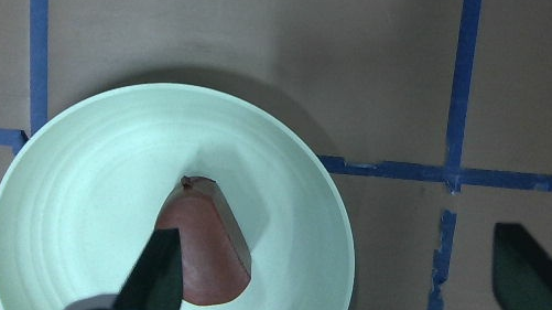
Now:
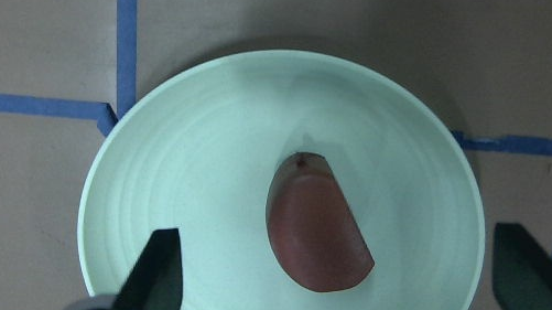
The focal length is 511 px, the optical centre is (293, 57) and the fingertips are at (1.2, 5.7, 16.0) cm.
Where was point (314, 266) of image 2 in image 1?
[196, 281]
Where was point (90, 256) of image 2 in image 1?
[1, 273]
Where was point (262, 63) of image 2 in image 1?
[157, 94]
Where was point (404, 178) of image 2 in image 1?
[289, 200]
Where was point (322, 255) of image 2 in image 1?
[203, 271]
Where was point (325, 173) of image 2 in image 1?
[206, 195]
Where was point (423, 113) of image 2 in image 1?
[297, 142]
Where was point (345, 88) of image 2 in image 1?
[233, 119]
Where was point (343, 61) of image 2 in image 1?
[227, 95]
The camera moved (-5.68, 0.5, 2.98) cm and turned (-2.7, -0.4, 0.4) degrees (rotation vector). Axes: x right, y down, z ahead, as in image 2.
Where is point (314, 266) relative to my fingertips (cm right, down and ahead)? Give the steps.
Same point in image 1: (196, 281)
Lens distortion: small
Corrected for the turn = (196, 281) rotated by (2.7, 0.4, -0.4) degrees = (203, 253)
Disparity in x = 203 - 314 = -111 px
Pixels from centre = 203 - 293 = -90 px
Depth = (focal length * move right - pixels from centre * move ahead) / disparity = (511 * (-5.68) - (-90) * 2.98) / (-111) = (-2902.48 - (-268.2)) / (-111) = -2634.28 / (-111) = 23.7 cm
Right of the camera = (x - centre x) * depth / focal length = (314 - 293) * 23.7 / 511 = 1.0 cm
Down from the camera = (y - centre y) * depth / focal length = (266 - 57) * 23.7 / 511 = 9.7 cm
Offset = (right, down, depth) - fingertips = (1.0, 9.7, 23.7) - (1.2, 5.7, 16.0) = (-0.2, 4.0, 7.7) cm
Between the fingers? no
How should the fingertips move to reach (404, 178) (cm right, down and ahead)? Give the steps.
Same point in image 1: (289, 200)
Lens distortion: small
Corrected for the turn = (289, 200) rotated by (2.7, 0.4, -0.4) degrees = (293, 174)
Disparity in x = 293 - 404 = -111 px
Pixels from centre = 293 - 293 = 0 px
Depth = (focal length * move right - pixels from centre * move ahead) / disparity = (511 * (-5.68) - 0 * 2.98) / (-111) = (-2902.48 - 0) / (-111) = -2902.48 / (-111) = 26.1 cm
Right of the camera = (x - centre x) * depth / focal length = (404 - 293) * 26.1 / 511 = 5.7 cm
Down from the camera = (y - centre y) * depth / focal length = (178 - 57) * 26.1 / 511 = 6.2 cm
Offset = (right, down, depth) - fingertips = (5.7, 6.2, 26.1) - (1.2, 5.7, 16.0) = (4.5, 0.5, 10.1) cm
Between the fingers? no
